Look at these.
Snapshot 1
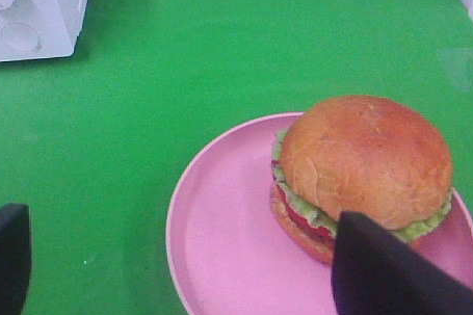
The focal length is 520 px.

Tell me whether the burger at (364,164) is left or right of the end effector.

right

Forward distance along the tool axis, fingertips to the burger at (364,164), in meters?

0.165 m

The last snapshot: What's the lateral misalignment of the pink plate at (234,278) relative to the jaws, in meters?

0.038 m to the right

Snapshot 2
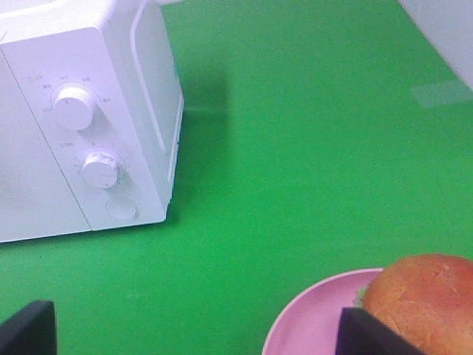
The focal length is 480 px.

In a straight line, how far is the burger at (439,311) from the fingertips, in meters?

0.241 m

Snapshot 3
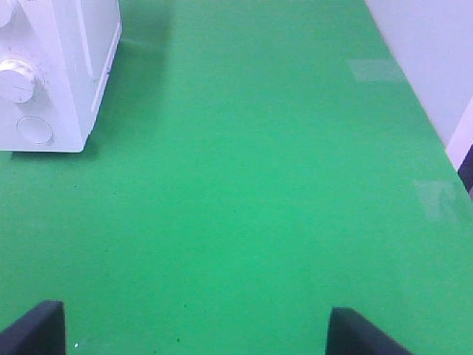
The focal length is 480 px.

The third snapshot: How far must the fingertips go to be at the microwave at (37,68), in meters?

0.397 m

